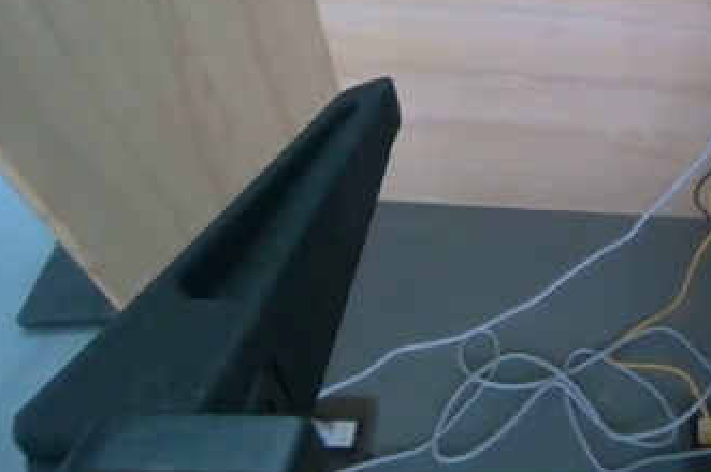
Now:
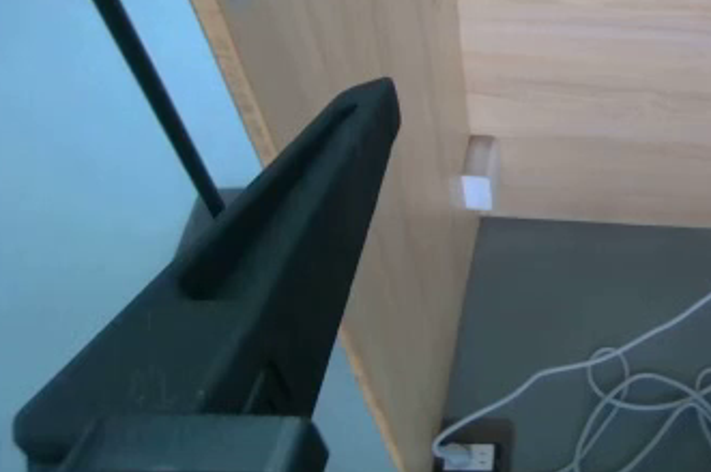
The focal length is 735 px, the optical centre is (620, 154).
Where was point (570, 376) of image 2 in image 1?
[432, 354]
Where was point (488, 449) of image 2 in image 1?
[350, 426]
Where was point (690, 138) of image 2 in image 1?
[564, 120]
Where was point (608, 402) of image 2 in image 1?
[474, 380]
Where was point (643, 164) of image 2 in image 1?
[522, 146]
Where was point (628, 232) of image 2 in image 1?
[517, 215]
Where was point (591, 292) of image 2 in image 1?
[473, 272]
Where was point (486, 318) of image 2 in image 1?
[365, 296]
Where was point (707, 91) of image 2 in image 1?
[572, 72]
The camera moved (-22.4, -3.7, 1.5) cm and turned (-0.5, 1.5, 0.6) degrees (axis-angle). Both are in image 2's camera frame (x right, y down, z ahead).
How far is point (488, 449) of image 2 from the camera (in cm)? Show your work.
Same point in image 1: (350, 426)
Lens distortion: small
Without the rotation = (350, 426) rotated by (0.5, -1.5, -0.6) degrees = (332, 424)
Shift in x = 332 - 488 = -156 px
Pixels from centre = 332 - 620 = -288 px
Depth = (focal length × move right - pixels from centre × move ahead) / shift = (735 × (-22.4) - (-288) × 1.5) / (-156) = (-16464 - (-432)) / (-156) = -16032 / (-156) = 102.8 cm
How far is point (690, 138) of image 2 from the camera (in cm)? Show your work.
Same point in image 1: (564, 120)
Lens distortion: small
Without the rotation = (564, 120) rotated by (0.5, -1.5, -0.6) degrees = (544, 114)
Shift in x = 544 - 690 = -146 px
Pixels from centre = 544 - 620 = -76 px
Depth = (focal length × move right - pixels from centre × move ahead) / shift = (735 × (-22.4) - (-76) × 1.5) / (-146) = (-16464 - (-114)) / (-146) = -16350 / (-146) = 112.0 cm
